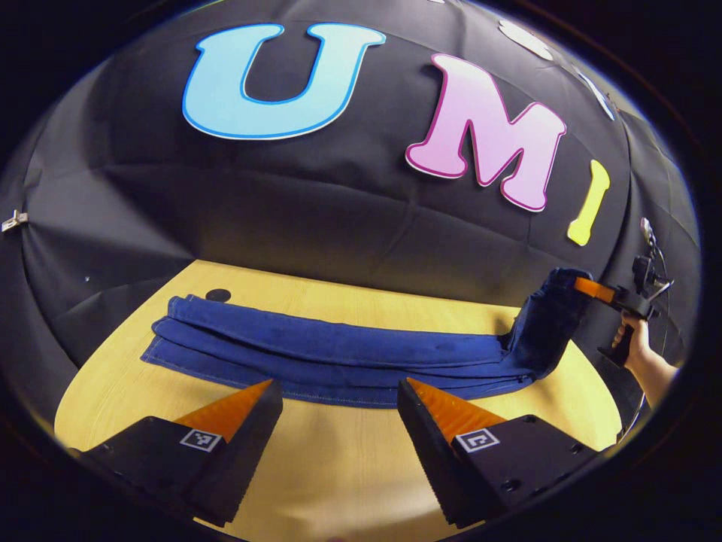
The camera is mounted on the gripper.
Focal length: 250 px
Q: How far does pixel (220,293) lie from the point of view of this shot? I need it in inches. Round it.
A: 18 in
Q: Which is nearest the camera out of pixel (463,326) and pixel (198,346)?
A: pixel (198,346)
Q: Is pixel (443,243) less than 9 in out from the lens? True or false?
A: false
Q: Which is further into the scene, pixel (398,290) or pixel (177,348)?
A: pixel (398,290)
